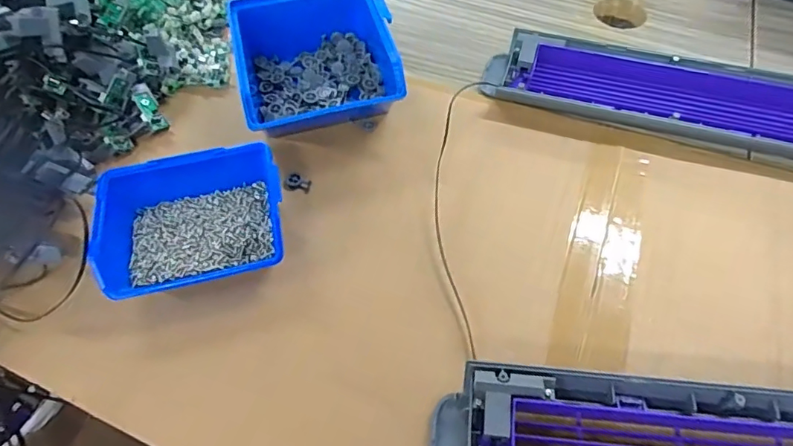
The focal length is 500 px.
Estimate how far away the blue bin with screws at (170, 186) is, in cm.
32.6
